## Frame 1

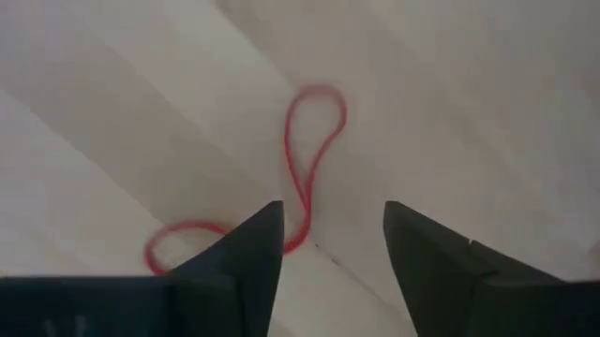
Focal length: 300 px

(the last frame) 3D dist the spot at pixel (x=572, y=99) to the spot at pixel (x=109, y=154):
23 cm
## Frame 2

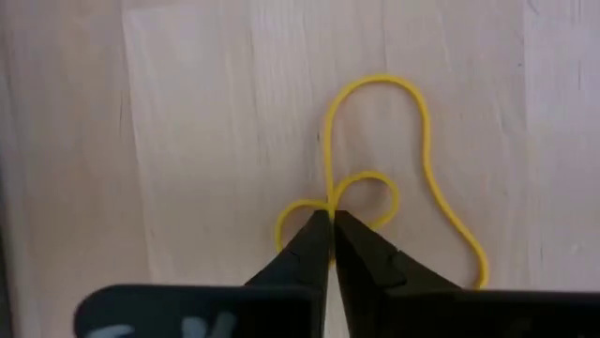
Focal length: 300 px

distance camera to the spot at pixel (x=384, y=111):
10 cm
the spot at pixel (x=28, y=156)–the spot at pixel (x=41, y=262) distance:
4 cm
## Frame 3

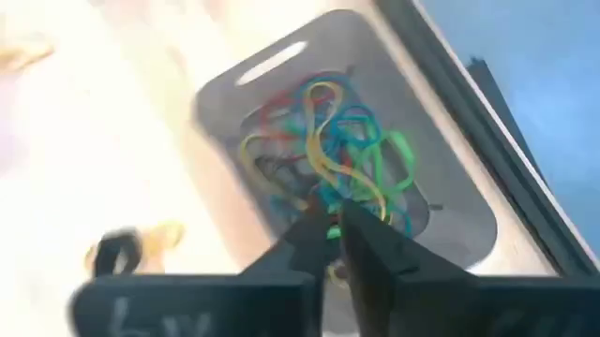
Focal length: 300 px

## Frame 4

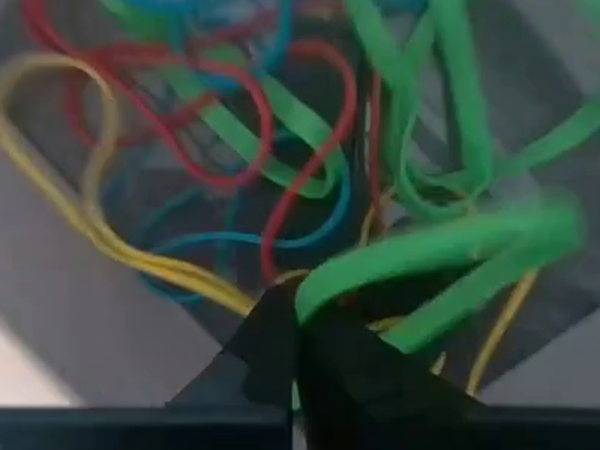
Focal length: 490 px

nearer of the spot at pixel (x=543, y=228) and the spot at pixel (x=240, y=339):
the spot at pixel (x=240, y=339)
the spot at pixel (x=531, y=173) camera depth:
14 cm
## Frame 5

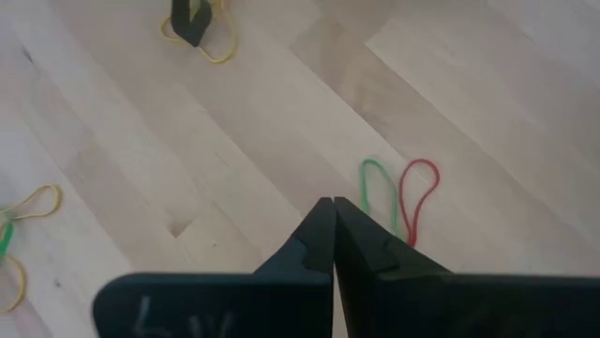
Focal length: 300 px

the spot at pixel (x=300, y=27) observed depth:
28 cm
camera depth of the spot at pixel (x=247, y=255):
25 cm
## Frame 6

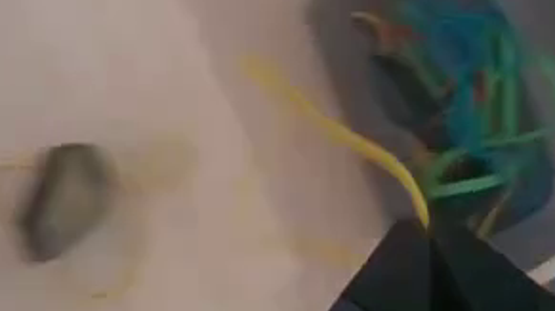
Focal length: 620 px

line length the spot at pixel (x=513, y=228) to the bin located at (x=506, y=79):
9 cm
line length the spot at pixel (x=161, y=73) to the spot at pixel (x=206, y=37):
3 cm
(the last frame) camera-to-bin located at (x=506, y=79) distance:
36 cm
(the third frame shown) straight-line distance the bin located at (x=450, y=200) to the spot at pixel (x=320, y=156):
12 cm
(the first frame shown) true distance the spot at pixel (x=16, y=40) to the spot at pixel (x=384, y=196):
18 cm
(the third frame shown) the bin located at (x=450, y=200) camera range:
27 cm
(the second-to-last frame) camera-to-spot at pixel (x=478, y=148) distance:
24 cm
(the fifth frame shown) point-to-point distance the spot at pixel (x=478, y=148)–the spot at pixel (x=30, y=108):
42 cm
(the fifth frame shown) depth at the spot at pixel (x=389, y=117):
25 cm
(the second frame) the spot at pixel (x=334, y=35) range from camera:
10 cm
